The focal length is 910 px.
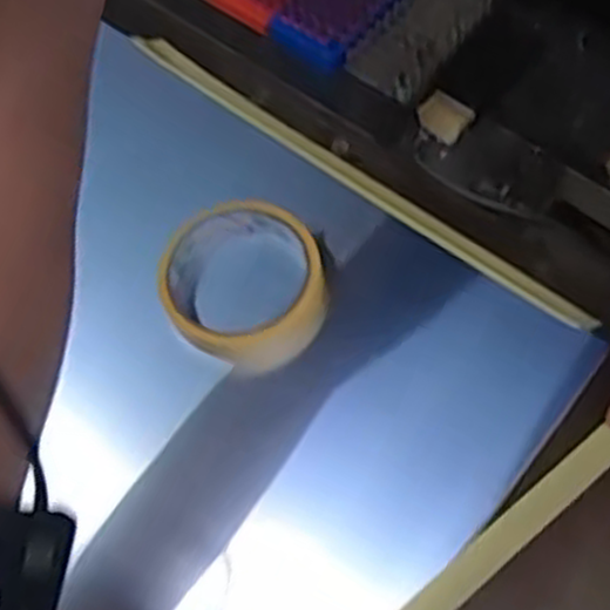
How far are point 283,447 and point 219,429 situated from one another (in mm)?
49

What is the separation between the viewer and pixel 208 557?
0.638 m

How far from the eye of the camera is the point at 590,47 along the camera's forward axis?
596mm

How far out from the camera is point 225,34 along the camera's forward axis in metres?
0.611

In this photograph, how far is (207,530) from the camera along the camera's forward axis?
2.121ft

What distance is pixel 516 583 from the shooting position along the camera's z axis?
1.468ft

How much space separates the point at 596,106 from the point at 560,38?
0.057 m

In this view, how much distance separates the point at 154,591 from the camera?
61.0 centimetres

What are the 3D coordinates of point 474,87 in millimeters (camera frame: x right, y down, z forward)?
(114, -145, 608)

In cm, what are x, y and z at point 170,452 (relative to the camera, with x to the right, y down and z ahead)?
(-9.7, 10.9, 67.4)

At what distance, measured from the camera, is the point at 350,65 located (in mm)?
598

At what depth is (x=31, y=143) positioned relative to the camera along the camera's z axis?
31.0 centimetres

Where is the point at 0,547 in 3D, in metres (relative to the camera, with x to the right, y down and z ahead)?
(-0.104, 0.085, 0.324)

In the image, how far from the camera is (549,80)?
23.47 inches
